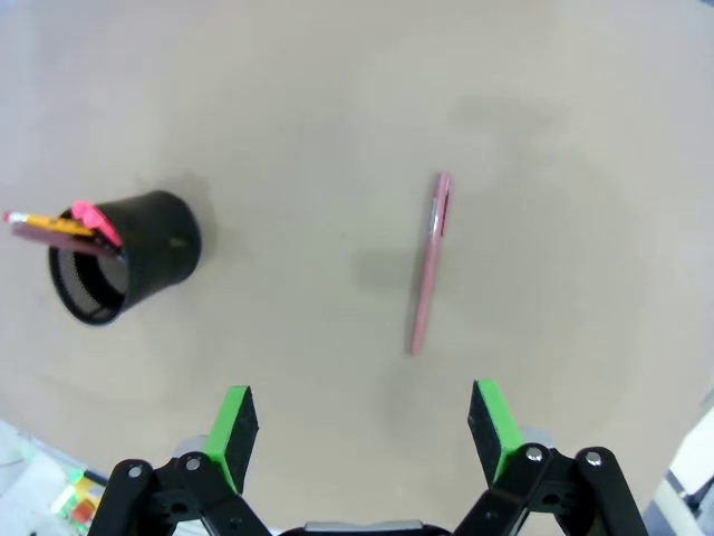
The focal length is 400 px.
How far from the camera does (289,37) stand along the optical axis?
26.8 centimetres

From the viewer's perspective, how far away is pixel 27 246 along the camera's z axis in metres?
0.35

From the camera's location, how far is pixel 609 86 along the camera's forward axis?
243mm

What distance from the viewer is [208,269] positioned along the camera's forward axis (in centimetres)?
32.6

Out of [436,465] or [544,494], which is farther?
[436,465]

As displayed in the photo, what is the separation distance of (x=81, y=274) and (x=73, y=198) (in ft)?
0.40

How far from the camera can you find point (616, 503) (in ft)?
0.22

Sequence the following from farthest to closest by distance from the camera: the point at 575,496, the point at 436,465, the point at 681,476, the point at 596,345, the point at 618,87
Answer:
the point at 681,476 → the point at 436,465 → the point at 596,345 → the point at 618,87 → the point at 575,496

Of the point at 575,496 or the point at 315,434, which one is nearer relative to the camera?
the point at 575,496

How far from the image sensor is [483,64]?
0.839 feet

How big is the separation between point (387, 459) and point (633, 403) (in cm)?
24.0

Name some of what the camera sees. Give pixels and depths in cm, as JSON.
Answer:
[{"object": "pink pen", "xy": [428, 261], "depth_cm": 29.5}]

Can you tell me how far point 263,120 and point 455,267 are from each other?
18.3 cm

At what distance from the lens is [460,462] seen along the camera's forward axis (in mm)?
344

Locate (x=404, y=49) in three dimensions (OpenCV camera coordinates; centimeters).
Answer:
(3.4, -16.6, 26.1)

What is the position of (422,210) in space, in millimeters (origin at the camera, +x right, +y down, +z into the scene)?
(47, -50, 291)

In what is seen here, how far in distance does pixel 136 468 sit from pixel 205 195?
0.25 meters

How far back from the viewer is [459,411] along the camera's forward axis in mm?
329
